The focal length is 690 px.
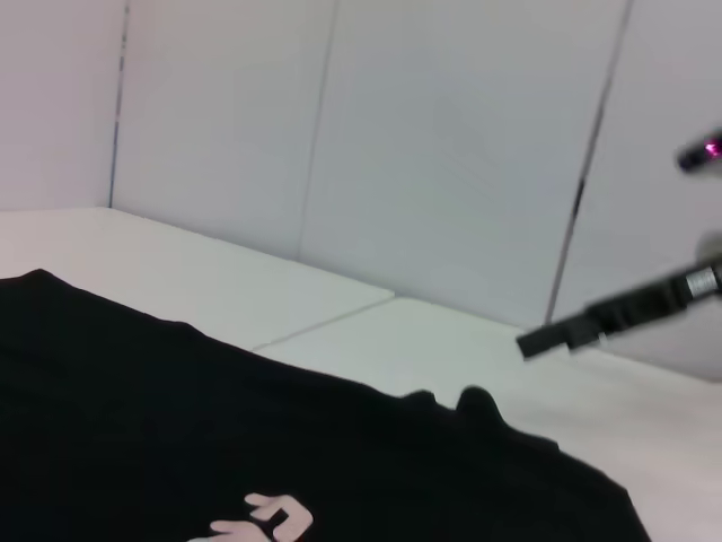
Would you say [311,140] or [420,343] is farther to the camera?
[311,140]

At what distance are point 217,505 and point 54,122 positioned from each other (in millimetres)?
805

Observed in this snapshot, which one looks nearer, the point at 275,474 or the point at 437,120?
the point at 275,474

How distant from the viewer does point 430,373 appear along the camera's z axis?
0.664 metres

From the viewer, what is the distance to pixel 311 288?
2.903ft

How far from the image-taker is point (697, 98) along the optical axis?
0.733 m

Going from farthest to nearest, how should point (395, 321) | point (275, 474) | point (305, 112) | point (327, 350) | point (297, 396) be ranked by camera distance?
point (305, 112) → point (395, 321) → point (327, 350) → point (297, 396) → point (275, 474)

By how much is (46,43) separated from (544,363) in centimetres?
79.7

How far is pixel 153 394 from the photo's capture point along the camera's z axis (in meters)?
0.514

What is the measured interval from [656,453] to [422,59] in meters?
0.535

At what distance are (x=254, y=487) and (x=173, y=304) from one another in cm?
35.5

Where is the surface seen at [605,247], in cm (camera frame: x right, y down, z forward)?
(29.2, -3.2, 80.2)

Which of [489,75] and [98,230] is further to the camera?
[98,230]

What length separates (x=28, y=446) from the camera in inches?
16.69

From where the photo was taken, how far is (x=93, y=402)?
0.489m

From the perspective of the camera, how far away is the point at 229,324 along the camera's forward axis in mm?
705

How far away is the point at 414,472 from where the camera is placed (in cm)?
46.3

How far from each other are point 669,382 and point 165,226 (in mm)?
746

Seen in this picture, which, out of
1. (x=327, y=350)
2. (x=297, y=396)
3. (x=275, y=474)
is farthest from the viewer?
(x=327, y=350)

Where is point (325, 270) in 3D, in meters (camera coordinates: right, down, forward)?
(-0.040, -0.007, 0.983)

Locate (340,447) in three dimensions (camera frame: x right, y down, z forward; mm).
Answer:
(-9, 120, 481)

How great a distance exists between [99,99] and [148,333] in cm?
59.4

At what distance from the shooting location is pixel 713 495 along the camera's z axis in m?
0.510
